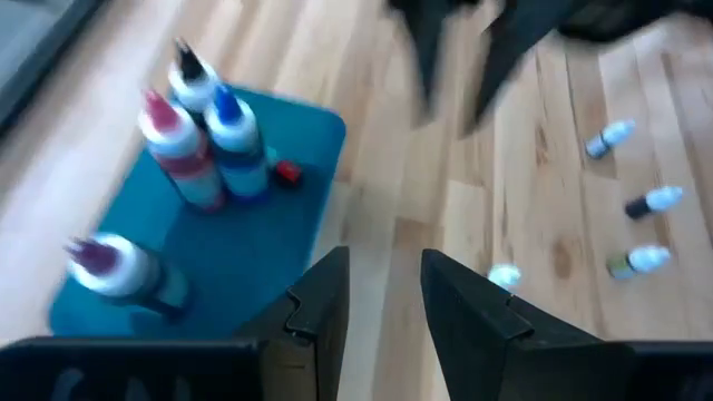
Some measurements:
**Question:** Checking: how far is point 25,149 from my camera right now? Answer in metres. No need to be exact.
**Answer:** 0.28 m

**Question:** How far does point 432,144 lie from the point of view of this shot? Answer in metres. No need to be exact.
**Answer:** 0.35 m

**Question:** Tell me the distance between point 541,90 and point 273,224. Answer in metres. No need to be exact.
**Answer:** 0.33 m

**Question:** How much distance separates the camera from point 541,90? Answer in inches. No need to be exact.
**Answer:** 16 in

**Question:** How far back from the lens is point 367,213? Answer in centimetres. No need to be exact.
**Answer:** 31 cm

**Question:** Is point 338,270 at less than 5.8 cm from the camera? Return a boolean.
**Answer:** false

